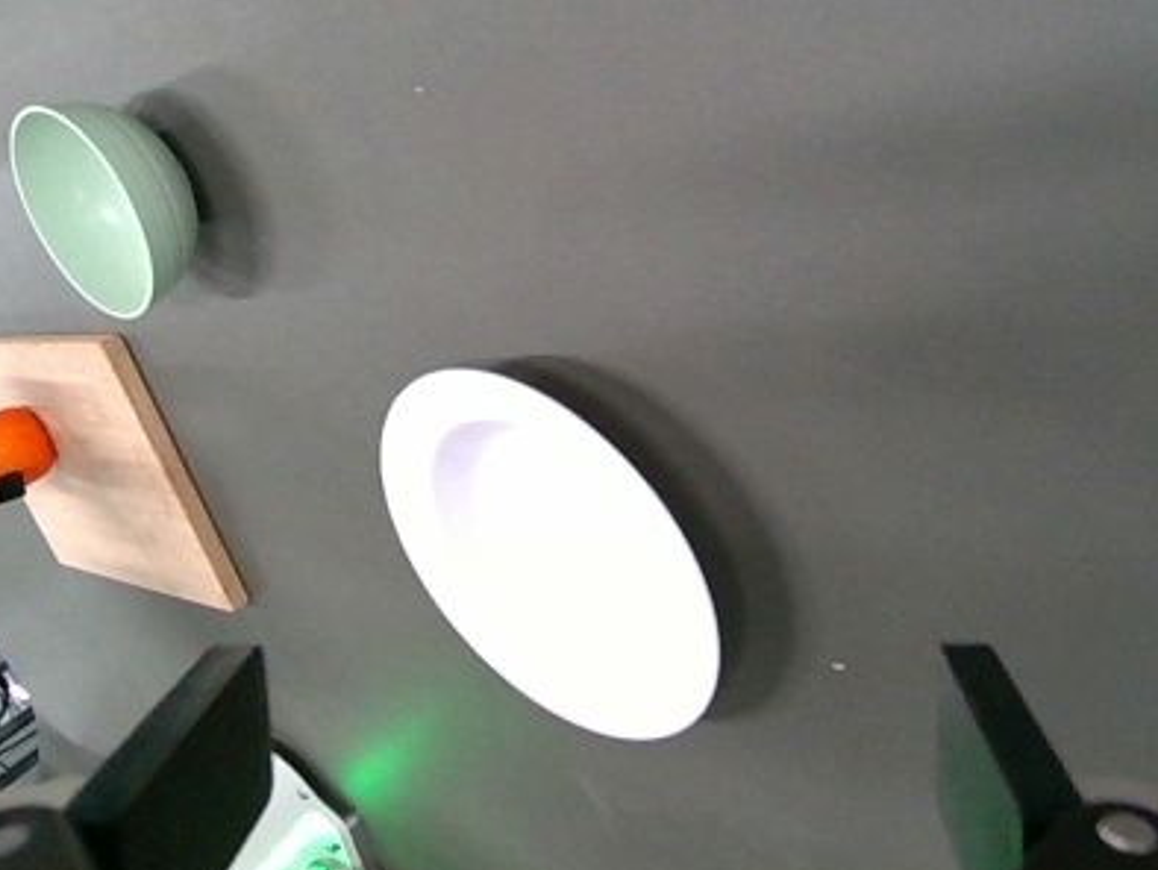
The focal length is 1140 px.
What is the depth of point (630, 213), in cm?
48.4
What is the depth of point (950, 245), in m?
0.401
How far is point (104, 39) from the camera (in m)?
0.674
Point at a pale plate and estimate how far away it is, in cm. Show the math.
Position in the image: (551, 551)
Opposite edges: (396, 401), (706, 710)
Span in the image = √((706 − 396)² + (710 − 401)²) = 438 px
Real span ≈ 21.7 cm
Distance from the camera = focal length × real span / span in the image = 1140 × 21.7 / 438 = 56.5 cm
